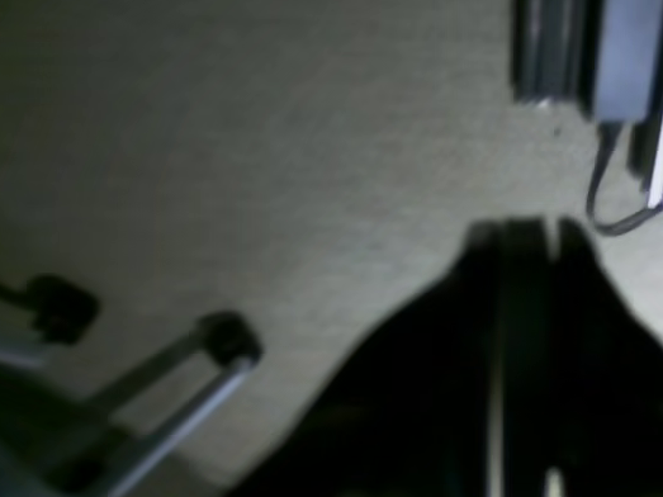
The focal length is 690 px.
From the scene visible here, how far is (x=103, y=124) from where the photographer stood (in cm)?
86.7

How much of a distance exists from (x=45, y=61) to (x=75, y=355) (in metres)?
0.407

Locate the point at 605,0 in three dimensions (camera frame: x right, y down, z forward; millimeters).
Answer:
(242, -223, 600)

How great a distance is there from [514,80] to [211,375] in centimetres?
59.2

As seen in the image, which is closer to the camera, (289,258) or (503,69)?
(503,69)

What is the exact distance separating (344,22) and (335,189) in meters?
0.192

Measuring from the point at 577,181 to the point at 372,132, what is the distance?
0.797 ft

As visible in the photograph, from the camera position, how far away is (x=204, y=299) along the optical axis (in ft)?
3.206

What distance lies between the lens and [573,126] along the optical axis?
754mm

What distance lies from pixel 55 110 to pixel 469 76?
448mm

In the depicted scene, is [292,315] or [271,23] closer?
[271,23]

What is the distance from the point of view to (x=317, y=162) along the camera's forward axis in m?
0.843

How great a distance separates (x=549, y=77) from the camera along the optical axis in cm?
68.1

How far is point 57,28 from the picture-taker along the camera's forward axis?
2.689 feet

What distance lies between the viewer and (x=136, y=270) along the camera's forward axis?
3.178 feet

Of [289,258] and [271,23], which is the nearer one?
[271,23]

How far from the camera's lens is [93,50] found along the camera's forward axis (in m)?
0.823

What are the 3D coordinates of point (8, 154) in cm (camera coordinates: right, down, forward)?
(-34.2, -9.9, 91.0)

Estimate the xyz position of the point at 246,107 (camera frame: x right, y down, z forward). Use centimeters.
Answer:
(-8.2, -15.0, 82.1)

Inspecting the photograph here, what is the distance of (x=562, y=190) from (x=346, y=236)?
272mm

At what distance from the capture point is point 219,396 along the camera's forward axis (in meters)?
1.021
